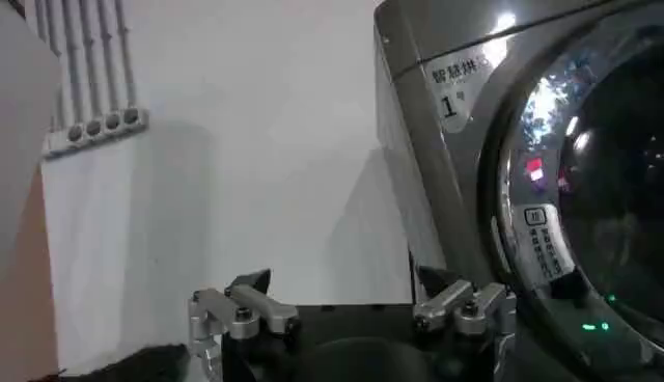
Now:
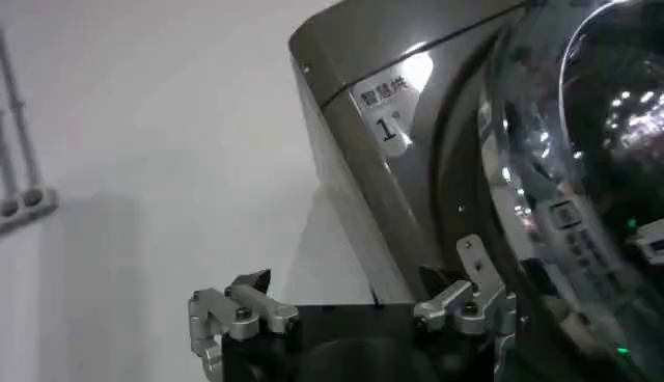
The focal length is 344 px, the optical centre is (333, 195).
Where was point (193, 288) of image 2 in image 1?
[251, 217]
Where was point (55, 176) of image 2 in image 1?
[149, 100]
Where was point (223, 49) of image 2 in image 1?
out of view
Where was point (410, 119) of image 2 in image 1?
[473, 101]
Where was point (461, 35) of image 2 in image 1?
[542, 25]
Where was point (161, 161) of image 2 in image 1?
[237, 99]
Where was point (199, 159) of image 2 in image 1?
[271, 102]
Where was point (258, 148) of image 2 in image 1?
[326, 101]
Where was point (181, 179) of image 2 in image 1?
[252, 118]
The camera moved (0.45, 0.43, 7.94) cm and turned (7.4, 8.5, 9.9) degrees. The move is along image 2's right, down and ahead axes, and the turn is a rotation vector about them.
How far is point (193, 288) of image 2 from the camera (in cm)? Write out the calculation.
In image 1: (251, 217)
Lens distortion: small
With the camera's turn undone = (251, 217) rotated by (-7.4, -8.5, -9.9) degrees = (202, 284)
Disparity in x = 202 - 193 = 9 px, too small to triangulate
Depth ≈ 122.3 cm
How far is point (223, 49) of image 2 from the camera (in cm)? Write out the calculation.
In image 1: out of view, so can't triangulate
Depth ≈ 147.5 cm
